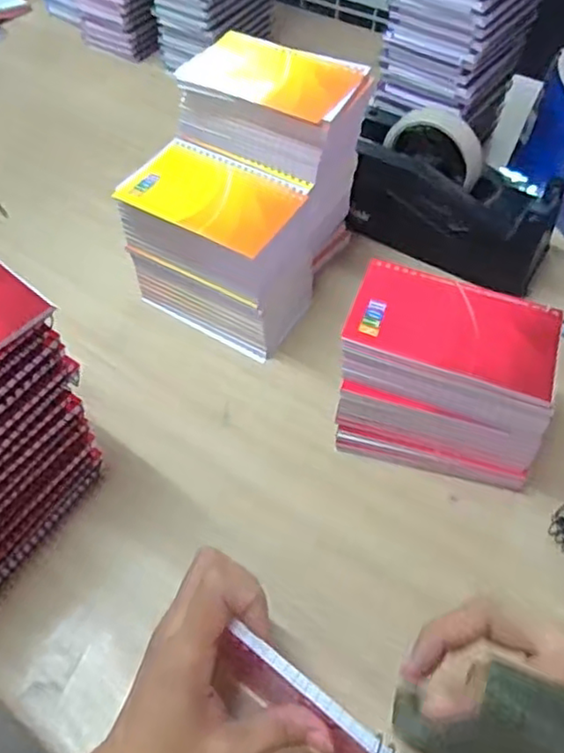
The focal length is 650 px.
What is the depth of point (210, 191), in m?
0.497
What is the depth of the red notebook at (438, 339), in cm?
42.1
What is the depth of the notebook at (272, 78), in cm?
52.0
